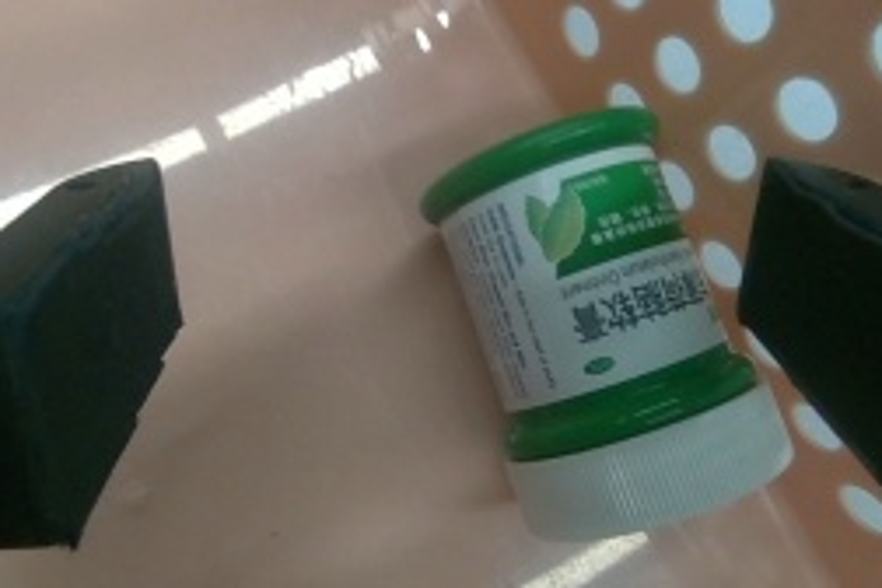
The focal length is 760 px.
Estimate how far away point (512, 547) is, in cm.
13.0
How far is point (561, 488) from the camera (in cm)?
10.5
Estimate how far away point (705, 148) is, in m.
0.116
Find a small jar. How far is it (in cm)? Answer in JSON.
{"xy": [607, 320], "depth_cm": 10.2}
